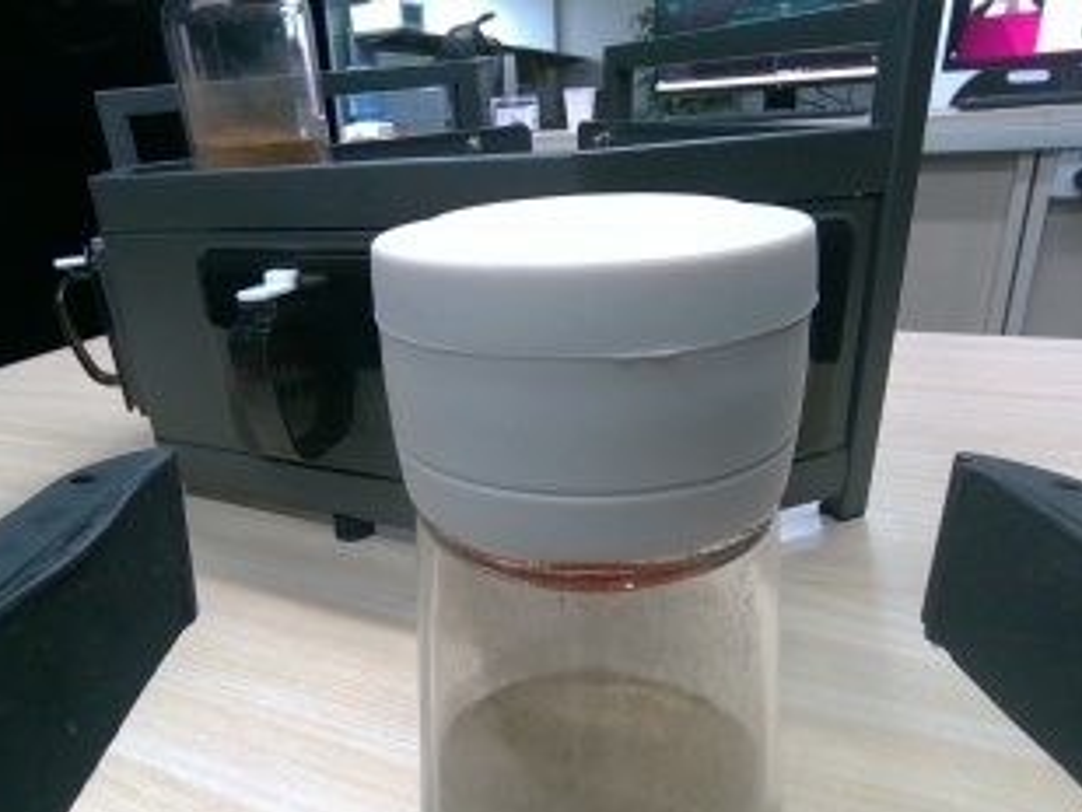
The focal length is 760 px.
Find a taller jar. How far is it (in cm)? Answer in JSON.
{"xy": [593, 316], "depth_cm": 8.3}
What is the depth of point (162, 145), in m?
1.525
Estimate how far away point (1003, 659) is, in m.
0.085
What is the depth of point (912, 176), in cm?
25.0
